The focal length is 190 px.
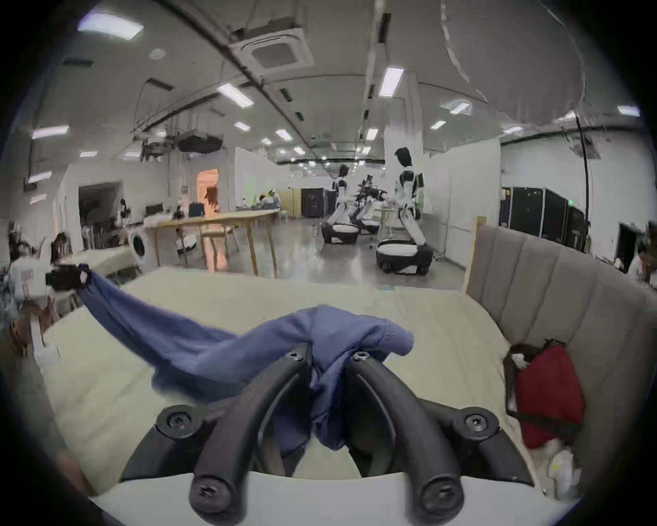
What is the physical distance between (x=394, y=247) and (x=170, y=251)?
3.136 m

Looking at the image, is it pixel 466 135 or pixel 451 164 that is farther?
pixel 466 135

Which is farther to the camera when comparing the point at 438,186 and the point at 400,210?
the point at 438,186

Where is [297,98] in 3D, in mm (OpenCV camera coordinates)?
(-1196, -6273, 5592)

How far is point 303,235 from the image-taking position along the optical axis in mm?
4689

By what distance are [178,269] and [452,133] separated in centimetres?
990.6

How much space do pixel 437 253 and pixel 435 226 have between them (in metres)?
0.474

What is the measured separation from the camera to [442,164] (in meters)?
2.532

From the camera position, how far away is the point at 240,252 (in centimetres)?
328.9

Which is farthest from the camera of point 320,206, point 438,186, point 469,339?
point 320,206

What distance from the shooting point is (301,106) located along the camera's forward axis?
244.73 inches

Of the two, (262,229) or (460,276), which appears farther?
(262,229)

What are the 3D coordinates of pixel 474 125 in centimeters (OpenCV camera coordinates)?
(588.3, -555.3, 498.1)

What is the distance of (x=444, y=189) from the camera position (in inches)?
102.68

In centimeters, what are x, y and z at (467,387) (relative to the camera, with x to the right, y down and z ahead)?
(33.0, 29.5, 31.8)

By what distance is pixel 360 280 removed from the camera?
2124mm

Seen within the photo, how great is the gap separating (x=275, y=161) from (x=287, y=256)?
6.626 meters

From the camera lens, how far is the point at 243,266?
256.1 cm

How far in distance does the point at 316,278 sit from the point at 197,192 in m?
6.984

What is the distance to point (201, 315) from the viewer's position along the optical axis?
618mm

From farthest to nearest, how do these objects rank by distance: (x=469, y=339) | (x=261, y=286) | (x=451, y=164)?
(x=451, y=164) → (x=261, y=286) → (x=469, y=339)

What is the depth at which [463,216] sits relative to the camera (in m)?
2.218

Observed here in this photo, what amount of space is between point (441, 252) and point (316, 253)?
2092mm
